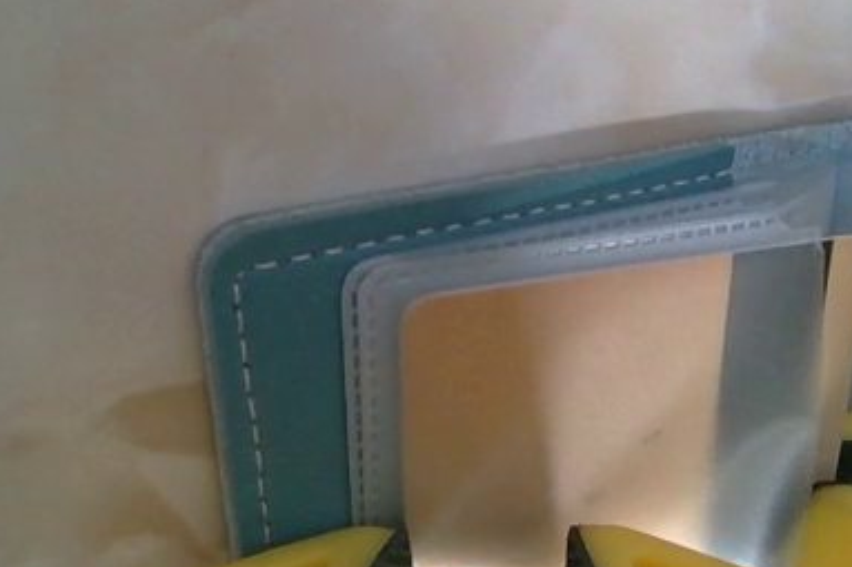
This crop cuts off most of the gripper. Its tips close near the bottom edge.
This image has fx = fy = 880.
I'm trying to aim at the card holder near (276, 374) — tell me the sideways and up/down shift. In mm, please. Return JSON. Use signs: + is right and up.
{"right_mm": -19, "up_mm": 26}
